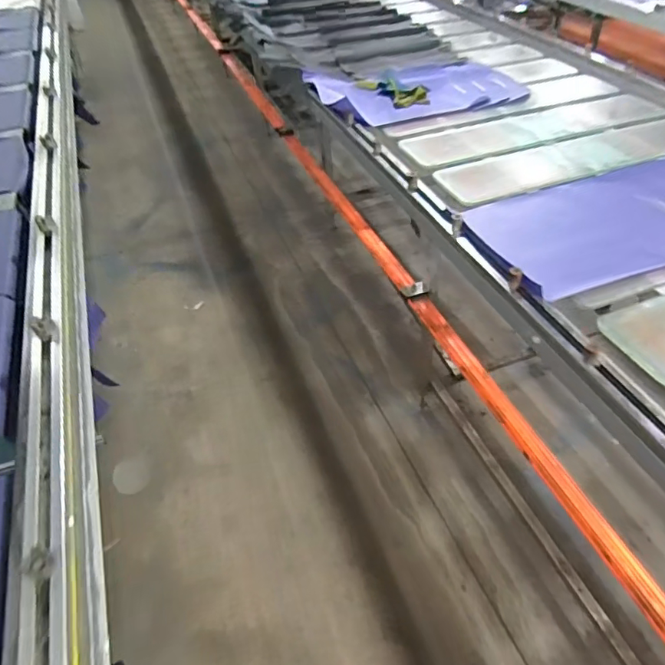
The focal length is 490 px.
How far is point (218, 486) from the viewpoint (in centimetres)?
148.2

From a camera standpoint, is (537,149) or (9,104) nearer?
(537,149)

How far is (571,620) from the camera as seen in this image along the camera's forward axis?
1.071 m

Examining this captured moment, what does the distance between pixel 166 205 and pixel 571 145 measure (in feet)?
6.215

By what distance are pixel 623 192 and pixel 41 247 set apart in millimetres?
1310

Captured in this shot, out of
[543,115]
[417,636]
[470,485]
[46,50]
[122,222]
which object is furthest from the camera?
[122,222]

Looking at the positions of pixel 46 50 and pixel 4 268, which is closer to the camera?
pixel 4 268

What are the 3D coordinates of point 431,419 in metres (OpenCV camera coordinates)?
(0.338, 0.302, 1.607)

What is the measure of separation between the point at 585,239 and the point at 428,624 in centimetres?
101.5

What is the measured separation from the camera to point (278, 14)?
7.737 feet

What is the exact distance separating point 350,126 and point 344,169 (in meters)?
1.296

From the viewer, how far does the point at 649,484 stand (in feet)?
4.113

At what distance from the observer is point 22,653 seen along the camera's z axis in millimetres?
535

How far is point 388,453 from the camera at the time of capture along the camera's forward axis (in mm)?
1507

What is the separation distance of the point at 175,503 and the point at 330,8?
88.79 inches

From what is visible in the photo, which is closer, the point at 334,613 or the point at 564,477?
the point at 564,477

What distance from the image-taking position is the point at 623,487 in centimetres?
129.6

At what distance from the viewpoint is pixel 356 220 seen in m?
1.605

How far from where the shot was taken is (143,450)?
157.6 cm

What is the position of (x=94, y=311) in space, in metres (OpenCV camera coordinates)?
(-0.637, -0.042, 1.443)

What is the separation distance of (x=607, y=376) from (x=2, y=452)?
940 millimetres

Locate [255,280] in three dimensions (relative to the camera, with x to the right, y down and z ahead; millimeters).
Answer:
(-312, -200, 2192)

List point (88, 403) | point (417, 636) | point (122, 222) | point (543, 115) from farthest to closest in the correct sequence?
point (122, 222)
point (543, 115)
point (417, 636)
point (88, 403)
